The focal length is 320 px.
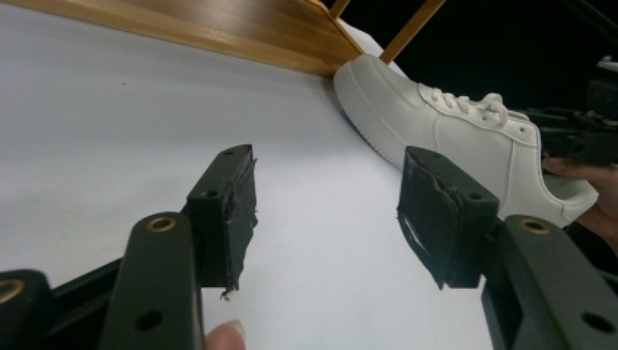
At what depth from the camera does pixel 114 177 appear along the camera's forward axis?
0.471 ft

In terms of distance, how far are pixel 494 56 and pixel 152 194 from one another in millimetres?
1272

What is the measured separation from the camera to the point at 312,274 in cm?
17.6

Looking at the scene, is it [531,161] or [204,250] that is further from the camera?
[531,161]

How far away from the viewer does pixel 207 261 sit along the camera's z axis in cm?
7.8

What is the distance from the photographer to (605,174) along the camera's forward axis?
0.298 meters

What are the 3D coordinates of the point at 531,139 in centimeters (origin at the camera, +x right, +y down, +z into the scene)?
(19.7, -3.2, 27.8)

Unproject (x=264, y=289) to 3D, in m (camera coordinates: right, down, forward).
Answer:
(-0.021, 0.055, 0.152)

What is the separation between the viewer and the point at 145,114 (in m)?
0.178

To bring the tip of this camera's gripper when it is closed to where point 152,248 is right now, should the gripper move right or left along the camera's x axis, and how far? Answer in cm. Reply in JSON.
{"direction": "left", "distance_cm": 3.5}

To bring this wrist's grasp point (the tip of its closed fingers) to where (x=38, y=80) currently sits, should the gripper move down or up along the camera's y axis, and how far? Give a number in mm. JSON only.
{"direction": "up", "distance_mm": 41}

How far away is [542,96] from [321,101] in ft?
3.464

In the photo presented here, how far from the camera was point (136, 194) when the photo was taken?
0.474ft

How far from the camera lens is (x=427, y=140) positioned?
0.299 metres

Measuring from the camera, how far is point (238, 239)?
0.280 feet

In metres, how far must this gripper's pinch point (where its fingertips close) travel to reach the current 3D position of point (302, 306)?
0.088

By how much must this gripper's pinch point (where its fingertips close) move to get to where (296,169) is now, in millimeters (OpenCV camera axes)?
(-14, 1, 119)

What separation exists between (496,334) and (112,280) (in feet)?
0.280

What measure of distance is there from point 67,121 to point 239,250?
121 mm

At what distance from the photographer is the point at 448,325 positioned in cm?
21.7

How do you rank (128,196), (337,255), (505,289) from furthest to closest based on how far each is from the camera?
(337,255) > (128,196) > (505,289)

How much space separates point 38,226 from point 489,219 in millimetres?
148

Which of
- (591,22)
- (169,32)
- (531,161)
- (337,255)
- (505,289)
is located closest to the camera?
(505,289)

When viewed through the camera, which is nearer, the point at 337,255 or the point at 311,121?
the point at 337,255

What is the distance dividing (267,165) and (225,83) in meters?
0.081

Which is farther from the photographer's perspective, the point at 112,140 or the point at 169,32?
the point at 169,32

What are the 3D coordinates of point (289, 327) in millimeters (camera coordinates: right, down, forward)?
(-9, 71, 148)
